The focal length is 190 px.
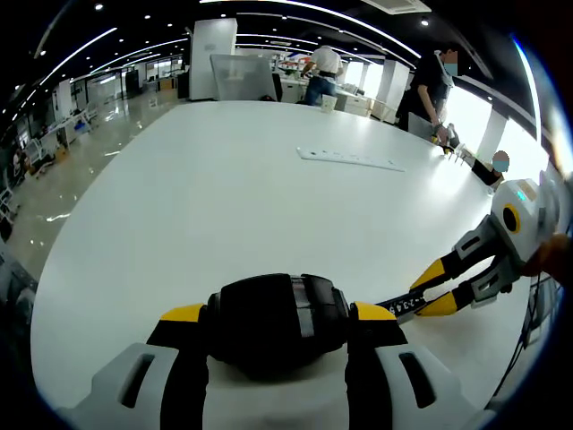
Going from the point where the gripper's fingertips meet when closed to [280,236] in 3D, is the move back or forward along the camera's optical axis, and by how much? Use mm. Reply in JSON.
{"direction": "forward", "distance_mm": 105}

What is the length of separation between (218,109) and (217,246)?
0.663 m

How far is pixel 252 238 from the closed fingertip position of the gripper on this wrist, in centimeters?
10.9

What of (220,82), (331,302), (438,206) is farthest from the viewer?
(220,82)

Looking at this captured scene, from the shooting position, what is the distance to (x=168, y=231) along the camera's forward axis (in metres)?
0.204

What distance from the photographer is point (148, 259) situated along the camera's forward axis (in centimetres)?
17.2

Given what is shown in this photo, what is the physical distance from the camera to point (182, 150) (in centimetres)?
36.3

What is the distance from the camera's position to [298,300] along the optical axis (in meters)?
0.075

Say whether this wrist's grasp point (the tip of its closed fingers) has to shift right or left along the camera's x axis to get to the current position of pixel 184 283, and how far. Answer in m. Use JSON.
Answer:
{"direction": "left", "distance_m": 0.101}

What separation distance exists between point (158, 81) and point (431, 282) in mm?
6431

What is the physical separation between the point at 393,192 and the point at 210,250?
1.143 ft

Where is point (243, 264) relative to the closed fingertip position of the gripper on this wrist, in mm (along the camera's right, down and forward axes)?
(-44, -6, 72)

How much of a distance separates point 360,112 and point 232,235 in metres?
3.841

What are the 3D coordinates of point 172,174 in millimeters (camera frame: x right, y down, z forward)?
(-198, -73, 292)

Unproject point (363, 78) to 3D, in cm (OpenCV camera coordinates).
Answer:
(277.2, -461.3, 468.2)

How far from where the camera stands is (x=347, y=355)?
12.7 cm

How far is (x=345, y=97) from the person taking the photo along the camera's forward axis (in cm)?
276.4

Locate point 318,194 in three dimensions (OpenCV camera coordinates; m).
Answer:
(0.056, -0.031, 0.290)

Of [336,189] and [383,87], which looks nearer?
[336,189]

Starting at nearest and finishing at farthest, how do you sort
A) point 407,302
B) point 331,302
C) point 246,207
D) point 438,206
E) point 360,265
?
point 331,302
point 407,302
point 360,265
point 246,207
point 438,206

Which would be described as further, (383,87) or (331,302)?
(383,87)

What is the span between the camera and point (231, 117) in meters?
0.554

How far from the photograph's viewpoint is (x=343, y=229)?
241mm

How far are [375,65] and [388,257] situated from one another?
7034 mm

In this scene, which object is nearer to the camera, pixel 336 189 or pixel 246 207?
pixel 246 207

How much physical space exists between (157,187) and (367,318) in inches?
12.90

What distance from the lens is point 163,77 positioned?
356.2 cm
